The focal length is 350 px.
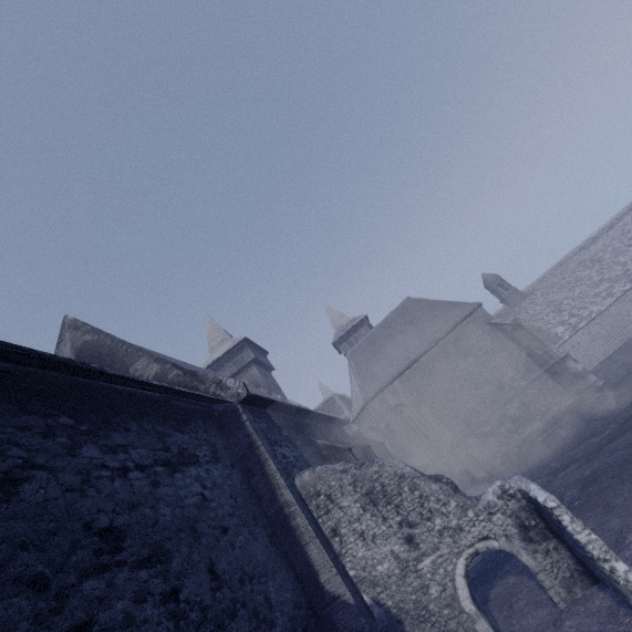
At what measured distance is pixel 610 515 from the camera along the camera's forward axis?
324 inches

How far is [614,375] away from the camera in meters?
21.3

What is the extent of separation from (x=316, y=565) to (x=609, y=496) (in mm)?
7340

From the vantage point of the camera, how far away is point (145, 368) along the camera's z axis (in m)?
10.4

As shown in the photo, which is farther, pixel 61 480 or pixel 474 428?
pixel 474 428

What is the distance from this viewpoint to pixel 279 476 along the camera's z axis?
27.4 ft

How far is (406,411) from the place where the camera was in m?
24.1

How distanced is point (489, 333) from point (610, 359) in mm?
12669

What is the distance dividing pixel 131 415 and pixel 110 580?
2770 millimetres

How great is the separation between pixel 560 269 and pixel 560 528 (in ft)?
133

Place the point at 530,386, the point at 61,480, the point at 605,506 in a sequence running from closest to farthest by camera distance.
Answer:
the point at 61,480 < the point at 605,506 < the point at 530,386

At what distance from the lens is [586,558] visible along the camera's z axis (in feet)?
19.5

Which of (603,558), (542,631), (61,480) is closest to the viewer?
(61,480)

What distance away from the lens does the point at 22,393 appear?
15.0 ft

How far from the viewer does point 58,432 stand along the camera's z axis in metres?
4.65

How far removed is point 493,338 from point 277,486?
18.9m

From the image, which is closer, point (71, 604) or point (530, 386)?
point (71, 604)

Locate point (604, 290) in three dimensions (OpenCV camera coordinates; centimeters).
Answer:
(2574, -224, 3286)

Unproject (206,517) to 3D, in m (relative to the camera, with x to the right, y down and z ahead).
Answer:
(-1.91, 3.49, 6.09)

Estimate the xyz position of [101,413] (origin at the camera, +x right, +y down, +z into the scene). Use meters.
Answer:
(-3.49, 1.58, 5.61)

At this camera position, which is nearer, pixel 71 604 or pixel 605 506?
pixel 71 604

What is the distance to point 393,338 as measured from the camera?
27.0 metres

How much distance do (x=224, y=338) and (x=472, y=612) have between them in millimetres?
21472
